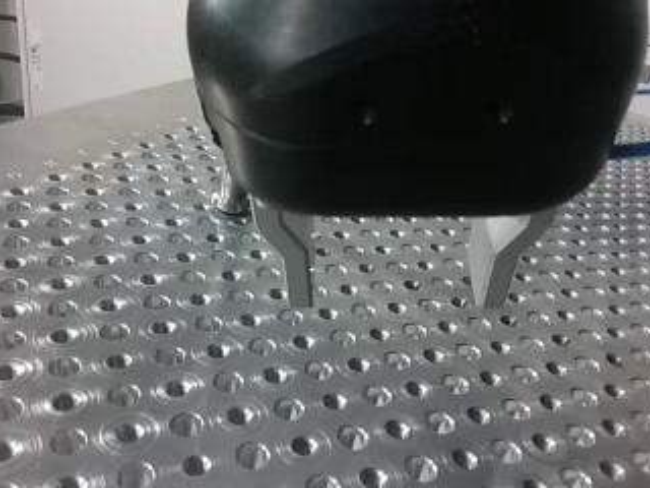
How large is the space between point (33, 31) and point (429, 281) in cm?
153.5

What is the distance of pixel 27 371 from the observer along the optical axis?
0.563ft

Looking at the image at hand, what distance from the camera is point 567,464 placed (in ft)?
0.567

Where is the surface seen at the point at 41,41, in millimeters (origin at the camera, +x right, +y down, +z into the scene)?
(-667, -476, 1505)

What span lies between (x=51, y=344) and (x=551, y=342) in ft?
0.558

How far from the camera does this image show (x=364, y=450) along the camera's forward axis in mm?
165

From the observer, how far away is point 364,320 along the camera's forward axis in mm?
219

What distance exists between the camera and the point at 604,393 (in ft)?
0.671

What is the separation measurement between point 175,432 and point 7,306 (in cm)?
7.4

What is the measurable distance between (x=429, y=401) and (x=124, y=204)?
15.5cm

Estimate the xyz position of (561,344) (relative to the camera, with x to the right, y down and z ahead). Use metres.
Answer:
(0.090, 0.038, 0.230)

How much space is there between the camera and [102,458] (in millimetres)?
150

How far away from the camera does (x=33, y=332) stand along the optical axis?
185mm

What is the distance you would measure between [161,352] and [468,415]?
9.5 centimetres

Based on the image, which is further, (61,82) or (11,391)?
(61,82)

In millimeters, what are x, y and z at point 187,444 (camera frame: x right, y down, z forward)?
(-35, 51, 158)

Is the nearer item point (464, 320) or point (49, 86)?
point (464, 320)

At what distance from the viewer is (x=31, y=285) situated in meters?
0.205

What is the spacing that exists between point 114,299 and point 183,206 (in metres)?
0.076

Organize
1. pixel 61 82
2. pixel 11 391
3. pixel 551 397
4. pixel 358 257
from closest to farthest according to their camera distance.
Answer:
pixel 11 391
pixel 551 397
pixel 358 257
pixel 61 82

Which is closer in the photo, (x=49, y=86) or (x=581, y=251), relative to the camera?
(x=581, y=251)

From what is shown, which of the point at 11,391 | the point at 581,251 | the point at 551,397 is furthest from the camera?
the point at 581,251

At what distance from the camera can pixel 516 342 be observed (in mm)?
223
